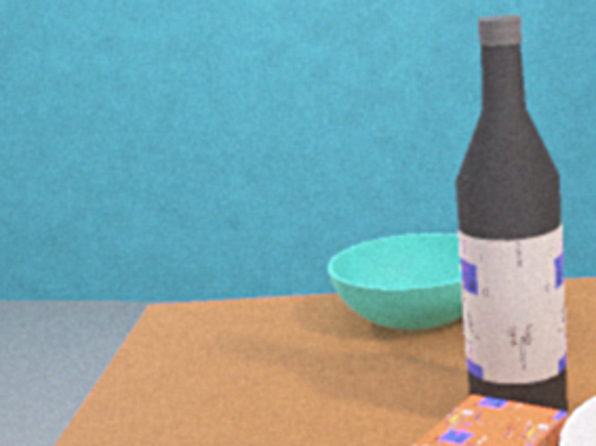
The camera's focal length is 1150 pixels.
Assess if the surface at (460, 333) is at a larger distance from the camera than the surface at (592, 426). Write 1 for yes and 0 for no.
1
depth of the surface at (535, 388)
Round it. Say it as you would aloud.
Eighty-three centimetres
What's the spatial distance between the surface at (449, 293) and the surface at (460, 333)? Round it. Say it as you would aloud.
Five centimetres
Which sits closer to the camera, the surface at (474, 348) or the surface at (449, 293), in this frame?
The surface at (474, 348)
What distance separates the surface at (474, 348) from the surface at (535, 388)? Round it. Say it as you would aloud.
Five centimetres
